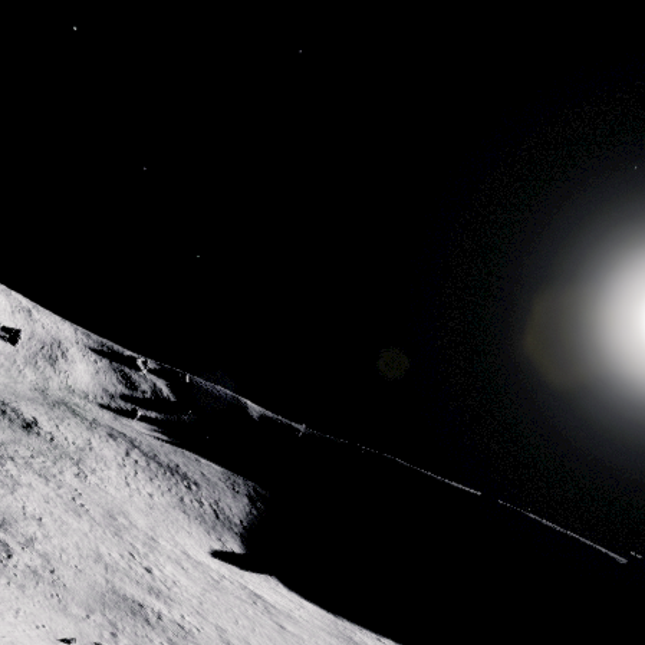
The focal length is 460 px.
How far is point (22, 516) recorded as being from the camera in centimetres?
2612

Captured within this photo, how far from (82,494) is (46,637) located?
2718 centimetres

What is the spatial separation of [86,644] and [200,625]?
370 inches

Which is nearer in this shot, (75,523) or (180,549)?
(75,523)

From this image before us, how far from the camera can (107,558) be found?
26.0m

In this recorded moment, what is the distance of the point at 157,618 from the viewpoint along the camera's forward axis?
68.5 ft

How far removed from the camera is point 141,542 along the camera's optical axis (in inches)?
1320

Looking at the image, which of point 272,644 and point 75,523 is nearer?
point 272,644

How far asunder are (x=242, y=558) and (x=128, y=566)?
87.1ft

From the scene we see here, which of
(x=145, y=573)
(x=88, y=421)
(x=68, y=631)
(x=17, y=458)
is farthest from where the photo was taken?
(x=88, y=421)

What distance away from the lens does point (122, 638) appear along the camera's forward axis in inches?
670

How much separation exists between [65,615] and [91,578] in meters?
5.86

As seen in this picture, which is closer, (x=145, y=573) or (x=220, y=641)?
(x=220, y=641)

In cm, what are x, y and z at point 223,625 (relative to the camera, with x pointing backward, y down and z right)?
(-2427, 1746, -569)

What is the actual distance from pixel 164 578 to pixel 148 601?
5.14 m

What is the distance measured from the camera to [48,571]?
2043 cm

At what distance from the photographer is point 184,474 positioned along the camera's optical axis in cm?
6603

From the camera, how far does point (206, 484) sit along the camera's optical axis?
220ft

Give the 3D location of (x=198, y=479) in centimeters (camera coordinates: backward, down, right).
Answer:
(-6767, 2444, -1901)

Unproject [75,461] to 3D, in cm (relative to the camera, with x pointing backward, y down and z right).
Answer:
(-4674, 1505, -2619)

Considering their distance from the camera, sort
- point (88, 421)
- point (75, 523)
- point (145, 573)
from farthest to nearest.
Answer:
1. point (88, 421)
2. point (75, 523)
3. point (145, 573)

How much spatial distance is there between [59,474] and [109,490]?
6109 millimetres

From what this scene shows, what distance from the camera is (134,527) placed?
3708 centimetres
